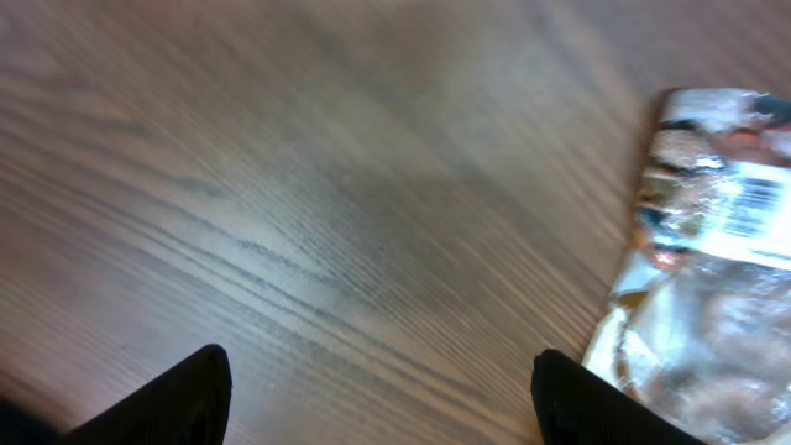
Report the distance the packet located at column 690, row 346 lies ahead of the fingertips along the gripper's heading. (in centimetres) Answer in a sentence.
The forward offset of the packet located at column 690, row 346 from the gripper's fingertips along the gripper's axis is 8.9 centimetres.
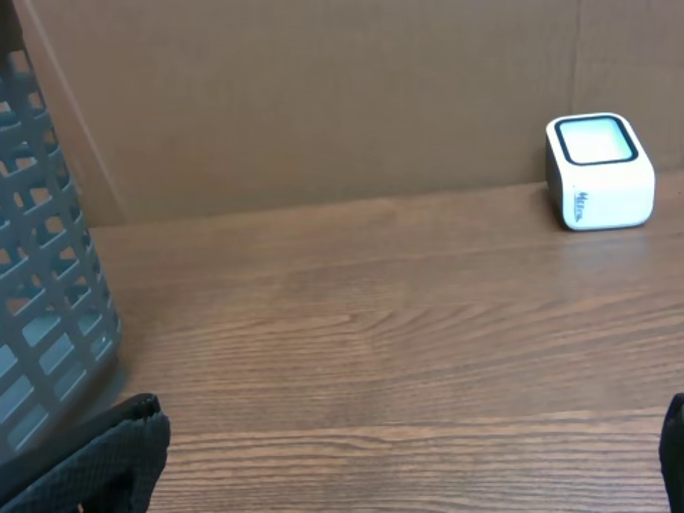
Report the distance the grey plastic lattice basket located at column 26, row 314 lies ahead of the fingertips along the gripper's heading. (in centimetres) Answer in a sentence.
The forward offset of the grey plastic lattice basket located at column 26, row 314 from the gripper's fingertips along the gripper's axis is 15.7 centimetres.
